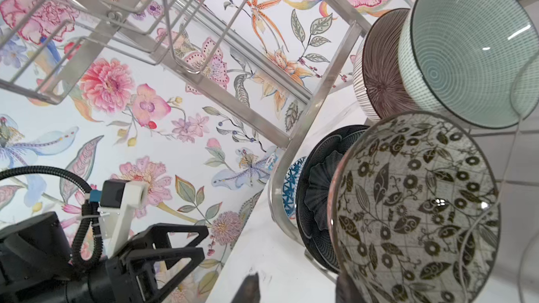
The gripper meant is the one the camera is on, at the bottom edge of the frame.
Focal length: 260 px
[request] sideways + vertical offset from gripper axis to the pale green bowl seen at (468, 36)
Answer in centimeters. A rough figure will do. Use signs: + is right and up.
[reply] [+15, +6]
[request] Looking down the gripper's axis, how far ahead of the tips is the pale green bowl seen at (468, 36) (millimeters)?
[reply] 173
